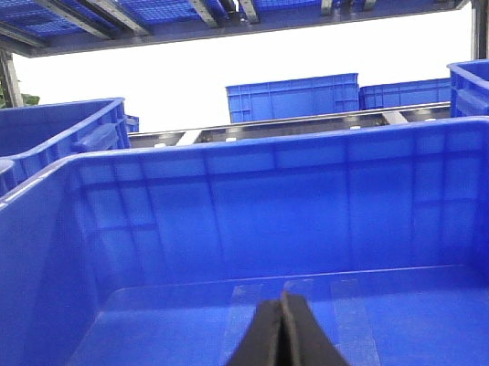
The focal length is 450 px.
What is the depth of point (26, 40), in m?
1.97
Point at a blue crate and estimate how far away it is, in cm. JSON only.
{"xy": [311, 96], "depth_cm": 148.2}
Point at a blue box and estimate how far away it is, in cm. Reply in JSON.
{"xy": [31, 136], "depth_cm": 79.5}
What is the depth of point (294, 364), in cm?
8.3
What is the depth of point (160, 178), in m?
0.45
